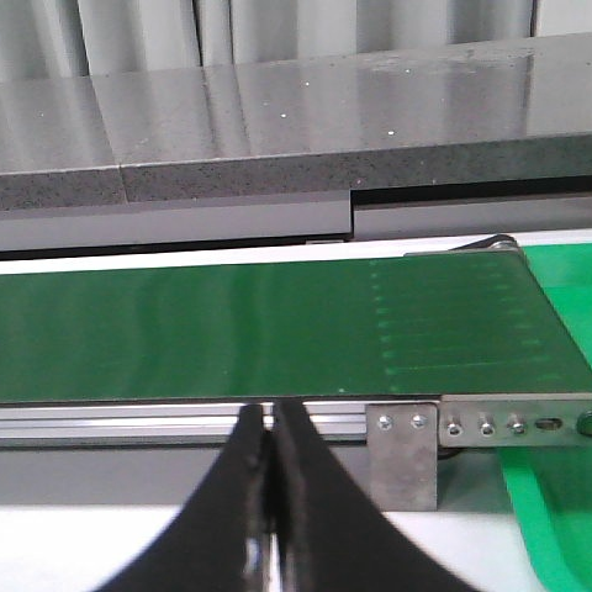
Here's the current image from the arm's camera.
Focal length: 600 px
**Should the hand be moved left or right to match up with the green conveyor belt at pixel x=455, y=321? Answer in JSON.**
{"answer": "right"}

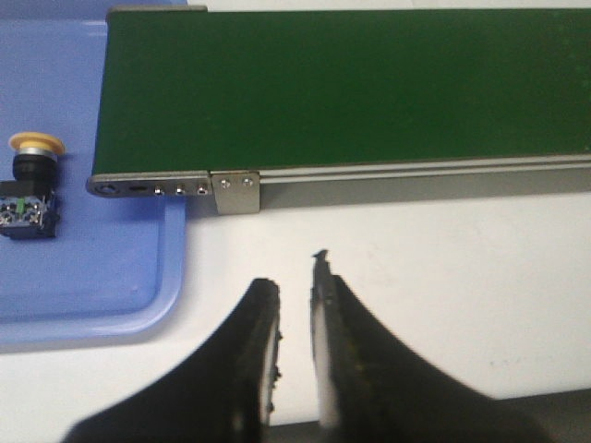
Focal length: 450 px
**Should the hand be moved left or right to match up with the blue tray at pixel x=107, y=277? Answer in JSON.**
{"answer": "left"}

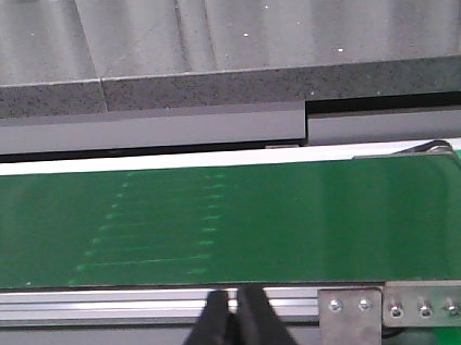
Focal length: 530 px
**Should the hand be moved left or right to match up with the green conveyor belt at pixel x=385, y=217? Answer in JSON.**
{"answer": "right"}

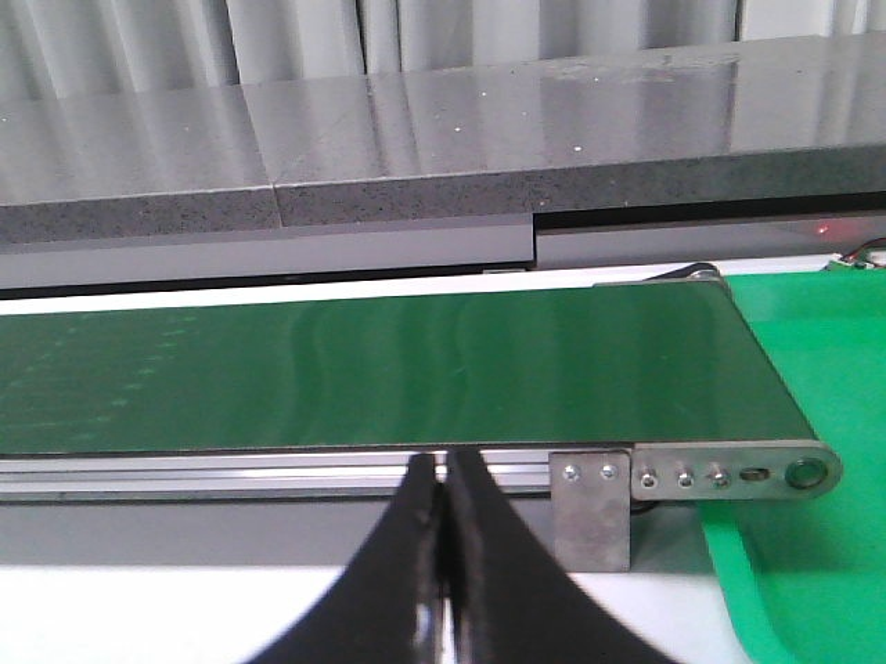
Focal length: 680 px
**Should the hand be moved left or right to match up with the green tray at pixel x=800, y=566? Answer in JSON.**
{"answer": "right"}

